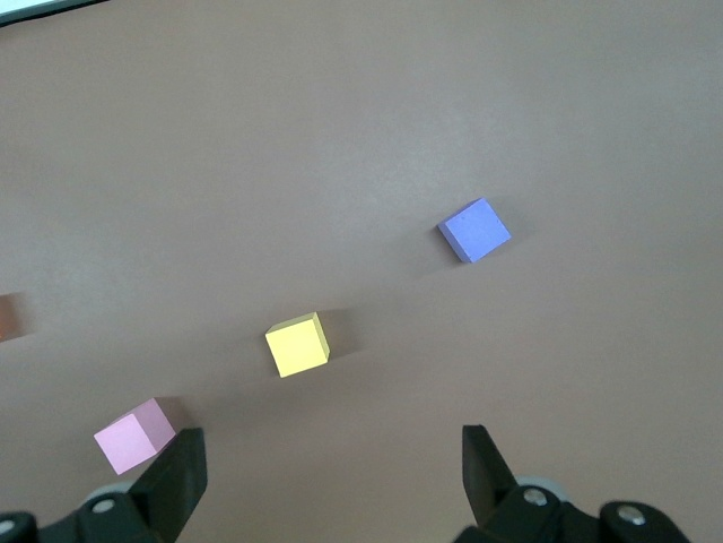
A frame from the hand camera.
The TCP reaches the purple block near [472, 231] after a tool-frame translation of 15 cm to the right, 7 cm up and 38 cm forward.
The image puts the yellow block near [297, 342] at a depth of 55 cm.
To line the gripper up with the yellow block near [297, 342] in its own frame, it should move 7 cm to the left and 7 cm down.
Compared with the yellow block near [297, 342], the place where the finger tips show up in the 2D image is lower.
